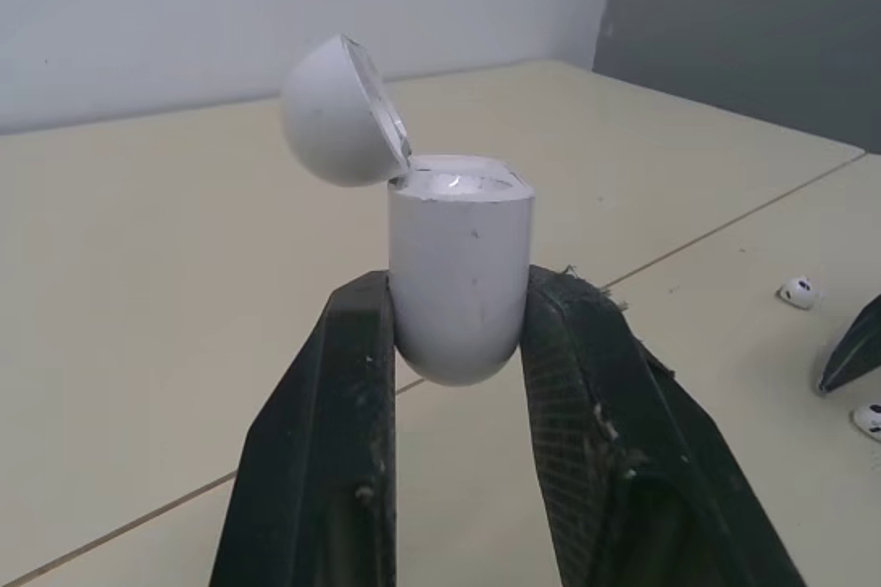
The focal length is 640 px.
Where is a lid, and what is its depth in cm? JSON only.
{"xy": [344, 126], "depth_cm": 8.1}
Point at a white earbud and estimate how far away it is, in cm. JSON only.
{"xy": [799, 291], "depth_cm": 32.7}
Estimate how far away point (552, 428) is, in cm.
7.4
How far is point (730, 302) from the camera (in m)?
0.33
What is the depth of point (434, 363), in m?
0.09
